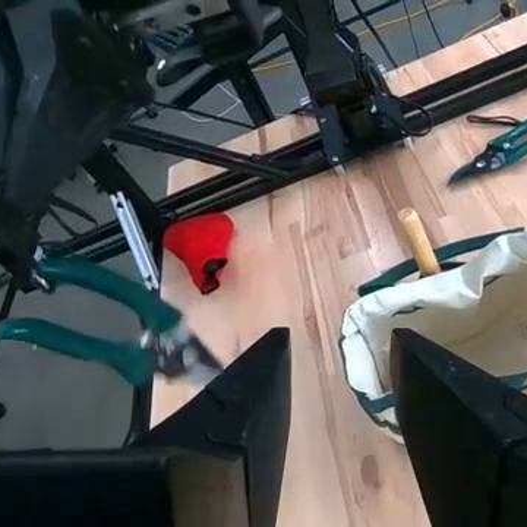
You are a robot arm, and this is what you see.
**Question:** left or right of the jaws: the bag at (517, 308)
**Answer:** Hmm, right.

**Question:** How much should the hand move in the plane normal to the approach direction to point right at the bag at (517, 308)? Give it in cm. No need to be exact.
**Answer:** Move the gripper 17 cm right and 12 cm down.

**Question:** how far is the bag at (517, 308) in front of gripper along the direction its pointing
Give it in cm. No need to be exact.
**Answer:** Roughly 27 cm ahead of the tips.

